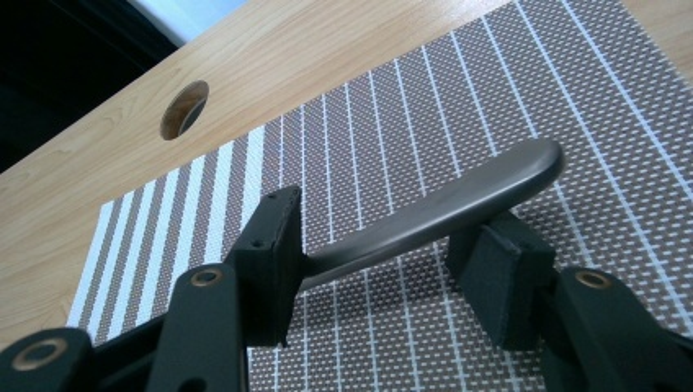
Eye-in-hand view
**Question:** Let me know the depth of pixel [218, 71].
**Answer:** Looks like 25 centimeters.

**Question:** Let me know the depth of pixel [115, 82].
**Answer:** Looks like 127 centimeters.

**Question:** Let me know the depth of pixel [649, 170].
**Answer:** Looks like 9 centimeters.

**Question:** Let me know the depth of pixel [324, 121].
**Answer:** Looks like 17 centimeters.

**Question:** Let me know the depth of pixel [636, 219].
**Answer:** Looks like 9 centimeters.

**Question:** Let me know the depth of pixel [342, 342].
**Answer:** Looks like 12 centimeters.

